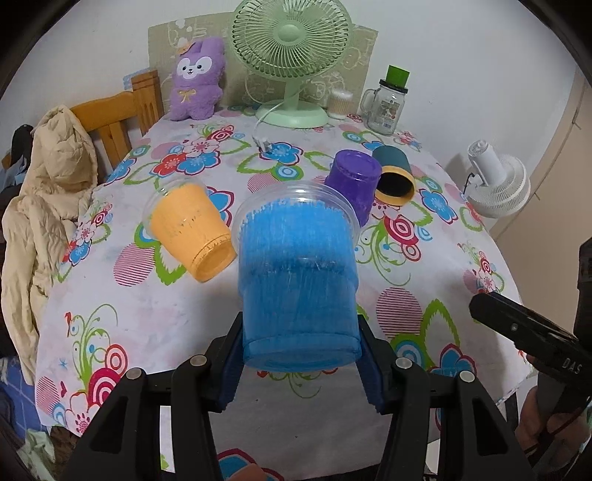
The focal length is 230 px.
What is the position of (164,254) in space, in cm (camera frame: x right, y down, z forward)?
(-14.7, -0.4, 21.8)

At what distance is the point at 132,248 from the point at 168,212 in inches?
3.93

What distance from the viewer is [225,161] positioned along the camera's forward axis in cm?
32.7

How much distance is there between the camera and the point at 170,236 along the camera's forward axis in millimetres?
173

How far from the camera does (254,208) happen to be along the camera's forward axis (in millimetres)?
110

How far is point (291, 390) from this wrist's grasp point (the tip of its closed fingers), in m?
0.078

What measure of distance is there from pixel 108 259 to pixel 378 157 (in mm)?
399

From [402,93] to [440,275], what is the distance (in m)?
0.436

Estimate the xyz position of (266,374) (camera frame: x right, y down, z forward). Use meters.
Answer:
(-0.026, 0.094, 0.167)

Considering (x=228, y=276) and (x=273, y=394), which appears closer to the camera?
(x=273, y=394)

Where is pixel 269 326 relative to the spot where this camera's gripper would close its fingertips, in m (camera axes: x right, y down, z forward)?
(-0.010, -0.010, -0.050)

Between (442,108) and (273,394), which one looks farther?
(442,108)

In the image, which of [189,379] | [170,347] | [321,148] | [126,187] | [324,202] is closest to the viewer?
[189,379]

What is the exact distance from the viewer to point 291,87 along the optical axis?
40.0 cm

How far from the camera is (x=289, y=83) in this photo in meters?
0.393

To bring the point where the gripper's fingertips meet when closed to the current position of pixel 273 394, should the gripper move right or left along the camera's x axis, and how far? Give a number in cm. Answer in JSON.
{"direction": "left", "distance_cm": 2.0}

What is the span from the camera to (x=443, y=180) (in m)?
0.399

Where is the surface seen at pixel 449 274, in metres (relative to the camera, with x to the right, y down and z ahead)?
(0.198, 0.021, 0.249)

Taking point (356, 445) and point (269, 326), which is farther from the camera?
point (356, 445)

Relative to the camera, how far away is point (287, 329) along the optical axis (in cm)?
7.9

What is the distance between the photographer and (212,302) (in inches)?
7.73

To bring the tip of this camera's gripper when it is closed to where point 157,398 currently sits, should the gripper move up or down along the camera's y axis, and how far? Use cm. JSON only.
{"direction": "down", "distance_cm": 1.7}

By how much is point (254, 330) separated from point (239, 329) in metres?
0.017

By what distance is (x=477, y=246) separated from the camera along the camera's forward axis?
0.294 meters

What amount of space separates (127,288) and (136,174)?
0.228m

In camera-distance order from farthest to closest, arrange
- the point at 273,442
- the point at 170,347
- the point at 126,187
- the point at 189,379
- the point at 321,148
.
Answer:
the point at 321,148, the point at 126,187, the point at 170,347, the point at 273,442, the point at 189,379
